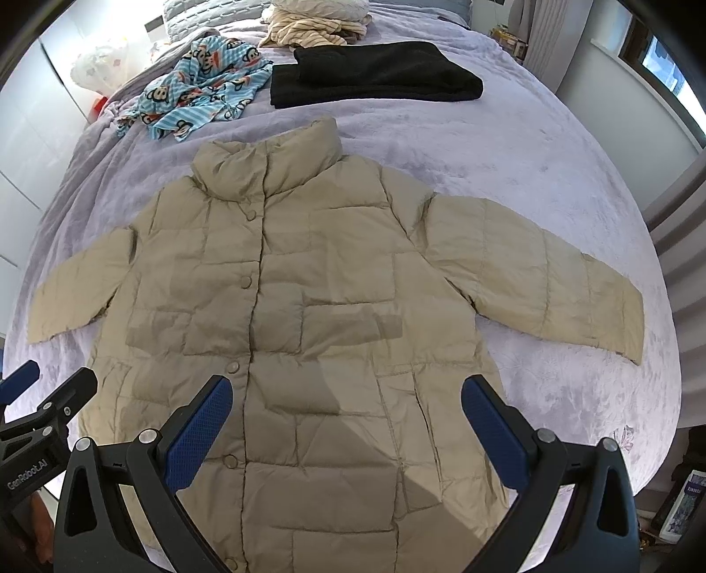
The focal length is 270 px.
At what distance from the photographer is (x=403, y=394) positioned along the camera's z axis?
25.1 centimetres

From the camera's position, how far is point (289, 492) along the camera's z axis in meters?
0.208

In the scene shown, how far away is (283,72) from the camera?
0.458 metres

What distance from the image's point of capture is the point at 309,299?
0.972 feet

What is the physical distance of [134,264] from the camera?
0.308 meters

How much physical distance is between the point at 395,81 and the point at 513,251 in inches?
17.97

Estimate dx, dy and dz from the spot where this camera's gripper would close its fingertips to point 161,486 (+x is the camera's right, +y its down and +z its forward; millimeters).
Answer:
(-49, 12, -83)

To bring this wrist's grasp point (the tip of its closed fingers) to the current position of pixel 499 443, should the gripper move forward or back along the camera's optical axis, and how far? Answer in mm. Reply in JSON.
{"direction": "back", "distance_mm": 55}

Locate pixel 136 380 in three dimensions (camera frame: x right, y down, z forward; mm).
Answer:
(-253, 97, 248)

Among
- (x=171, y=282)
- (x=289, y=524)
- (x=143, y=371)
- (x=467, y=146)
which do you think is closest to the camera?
(x=289, y=524)

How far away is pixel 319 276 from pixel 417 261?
112mm

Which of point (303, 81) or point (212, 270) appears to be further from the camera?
point (303, 81)

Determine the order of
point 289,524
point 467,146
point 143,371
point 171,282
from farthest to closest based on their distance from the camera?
point 467,146 > point 171,282 > point 143,371 > point 289,524

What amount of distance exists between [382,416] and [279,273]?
0.642ft

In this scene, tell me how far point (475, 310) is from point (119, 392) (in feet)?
1.458

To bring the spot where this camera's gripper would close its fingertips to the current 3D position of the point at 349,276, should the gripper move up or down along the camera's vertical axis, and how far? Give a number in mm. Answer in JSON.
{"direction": "up", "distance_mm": 64}

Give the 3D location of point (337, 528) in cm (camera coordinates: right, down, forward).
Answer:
(-0.6, 21.6, 19.0)

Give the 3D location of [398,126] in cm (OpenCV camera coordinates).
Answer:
(9.9, -31.6, 41.3)

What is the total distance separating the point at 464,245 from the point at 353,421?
229mm

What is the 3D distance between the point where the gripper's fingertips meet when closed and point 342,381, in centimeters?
13.5

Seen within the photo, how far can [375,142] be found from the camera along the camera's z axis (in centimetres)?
39.6

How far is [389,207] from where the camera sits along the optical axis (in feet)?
1.059

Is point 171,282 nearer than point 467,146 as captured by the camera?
Yes

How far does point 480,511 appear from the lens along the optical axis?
189 mm

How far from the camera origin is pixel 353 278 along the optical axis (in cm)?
29.9

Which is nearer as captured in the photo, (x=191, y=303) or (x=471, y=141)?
(x=191, y=303)

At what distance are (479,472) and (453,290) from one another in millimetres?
198
